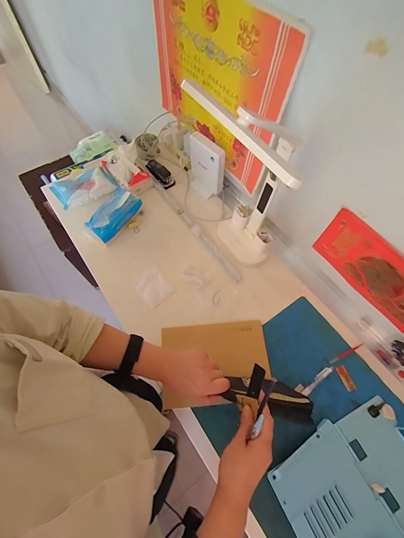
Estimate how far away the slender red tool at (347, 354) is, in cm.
61.0
